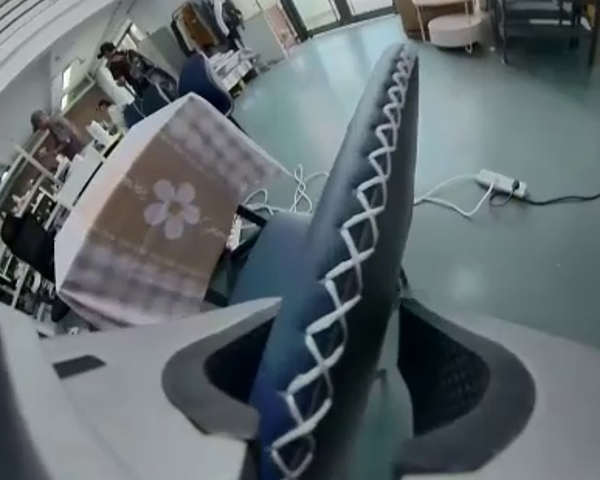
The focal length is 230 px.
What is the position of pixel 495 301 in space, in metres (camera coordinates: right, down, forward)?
(0.621, 0.236, 0.613)

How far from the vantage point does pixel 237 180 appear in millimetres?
917

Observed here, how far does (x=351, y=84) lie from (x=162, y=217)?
1.75 metres

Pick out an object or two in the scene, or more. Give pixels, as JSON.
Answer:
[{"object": "backrest", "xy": [355, 246]}]

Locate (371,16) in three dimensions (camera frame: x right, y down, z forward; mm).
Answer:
(835, -3021, 2176)

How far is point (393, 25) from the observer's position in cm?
190.1

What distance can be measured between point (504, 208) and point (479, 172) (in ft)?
0.64

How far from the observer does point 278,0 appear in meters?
2.43

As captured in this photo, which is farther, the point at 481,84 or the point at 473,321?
the point at 481,84

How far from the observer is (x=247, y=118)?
2.24m

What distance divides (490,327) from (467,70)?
1861mm

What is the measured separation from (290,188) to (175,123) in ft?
2.61

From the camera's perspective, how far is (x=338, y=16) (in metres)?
2.35

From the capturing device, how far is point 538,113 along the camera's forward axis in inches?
27.36

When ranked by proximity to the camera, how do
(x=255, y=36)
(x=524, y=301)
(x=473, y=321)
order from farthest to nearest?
(x=255, y=36) → (x=524, y=301) → (x=473, y=321)

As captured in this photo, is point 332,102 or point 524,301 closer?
point 524,301

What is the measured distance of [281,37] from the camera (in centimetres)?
274.8

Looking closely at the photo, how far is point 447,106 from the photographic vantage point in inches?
40.59
